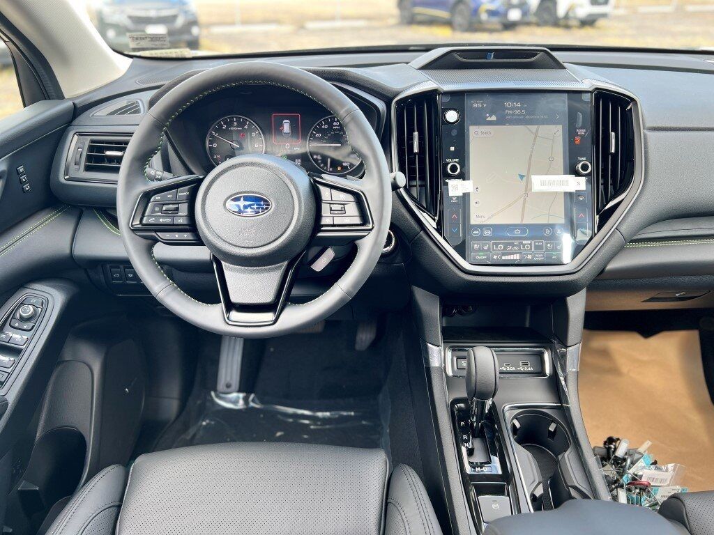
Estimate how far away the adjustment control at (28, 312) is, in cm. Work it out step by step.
Opposite edges: (15, 313), (38, 313)
True size ≈ 3.2 cm
Apparent size = 38 - 15 = 23 px
Focal length ≈ 540 px
Distance = focal length * true size / apparent size = 540 * 3.2 / 23 = 75.1 cm
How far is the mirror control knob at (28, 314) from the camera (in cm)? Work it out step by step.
Opposite edges: (15, 313), (38, 313)
True size ≈ 3.2 cm
Apparent size = 38 - 15 = 23 px
Distance = focal length * true size / apparent size = 540 * 3.2 / 23 = 75.1 cm
